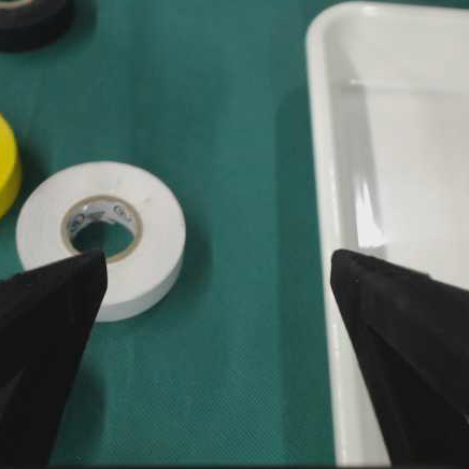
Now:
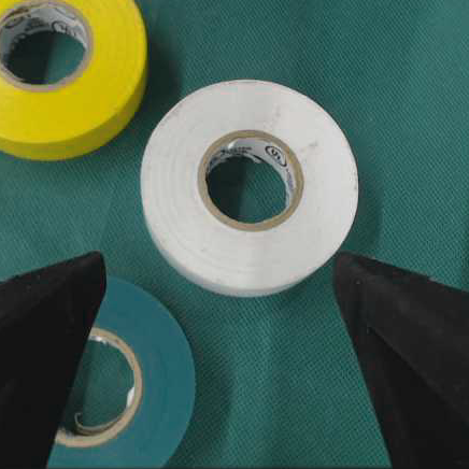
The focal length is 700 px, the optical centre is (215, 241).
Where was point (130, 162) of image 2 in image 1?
[12, 236]
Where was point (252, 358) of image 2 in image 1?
[120, 366]
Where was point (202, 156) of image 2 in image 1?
[63, 216]
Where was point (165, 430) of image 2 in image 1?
hidden
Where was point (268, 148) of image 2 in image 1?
[116, 209]
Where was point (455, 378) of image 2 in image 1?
on the gripper
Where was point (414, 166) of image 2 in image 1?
[233, 213]
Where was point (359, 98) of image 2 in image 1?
[186, 172]
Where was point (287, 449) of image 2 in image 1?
[155, 432]
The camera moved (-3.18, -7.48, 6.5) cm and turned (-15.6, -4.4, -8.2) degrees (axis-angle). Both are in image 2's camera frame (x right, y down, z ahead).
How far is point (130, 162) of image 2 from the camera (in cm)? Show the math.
Match in image 1: (12, 236)
Lens distortion: small
Without the rotation = (12, 236) rotated by (15.6, 4.4, 8.2) degrees = (78, 16)
Parallax in y = 16 − 162 = -146 px
Pixels from centre = 16 − 241 = -225 px
Depth = (focal length × move down − pixels from centre × move ahead) ÷ parallax = (700 × (-7.48) − (-225) × 6.5) ÷ (-146) = (-5236 − (-1462.5)) ÷ (-146) = -3773.5 ÷ (-146) = 25.8 cm
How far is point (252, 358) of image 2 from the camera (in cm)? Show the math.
Match in image 1: (120, 366)
Lens distortion: small
Without the rotation = (120, 366) rotated by (15.6, 4.4, 8.2) degrees = (172, 163)
Parallax in y = 163 − 358 = -195 px
Pixels from centre = 163 − 241 = -78 px
Depth = (focal length × move down − pixels from centre × move ahead) ÷ parallax = (700 × (-7.48) − (-78) × 6.5) ÷ (-195) = (-5236 − (-507)) ÷ (-195) = -4729 ÷ (-195) = 24.3 cm
